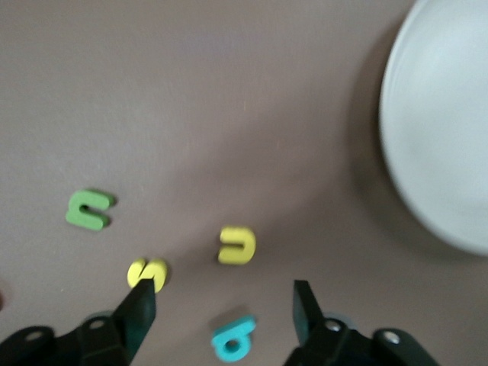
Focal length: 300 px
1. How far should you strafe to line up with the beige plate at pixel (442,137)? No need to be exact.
Roughly 0.15 m right for the beige plate at pixel (442,137).
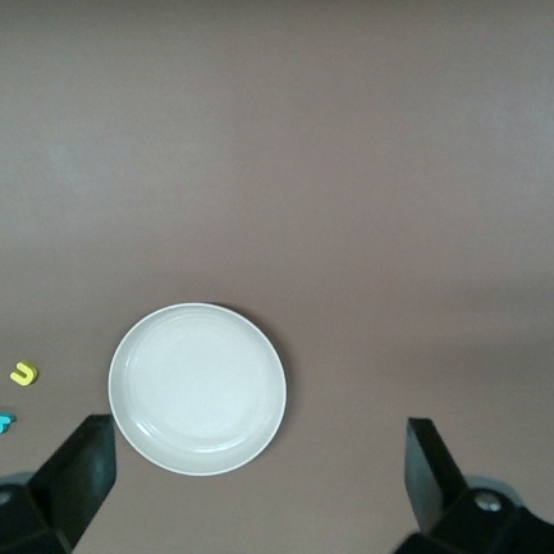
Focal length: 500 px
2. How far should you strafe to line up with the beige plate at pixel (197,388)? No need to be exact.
Roughly 0.10 m left for the beige plate at pixel (197,388).
